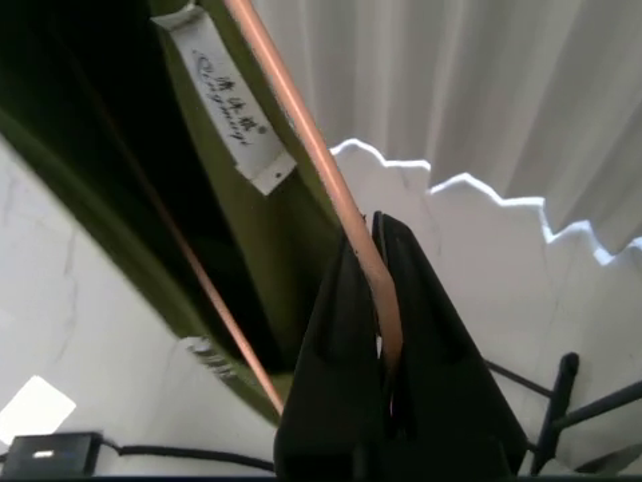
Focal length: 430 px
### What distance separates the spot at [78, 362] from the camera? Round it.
approx. 4 feet

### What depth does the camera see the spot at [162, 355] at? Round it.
approx. 4 feet

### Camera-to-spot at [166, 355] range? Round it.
approx. 4 feet

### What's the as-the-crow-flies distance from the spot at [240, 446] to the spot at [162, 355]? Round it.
approx. 1 foot

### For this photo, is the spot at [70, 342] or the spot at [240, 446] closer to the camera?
the spot at [240, 446]

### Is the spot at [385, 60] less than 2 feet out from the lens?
no

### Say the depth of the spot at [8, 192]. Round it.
approx. 5 feet

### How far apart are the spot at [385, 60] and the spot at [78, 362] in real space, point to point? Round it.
approx. 4 feet

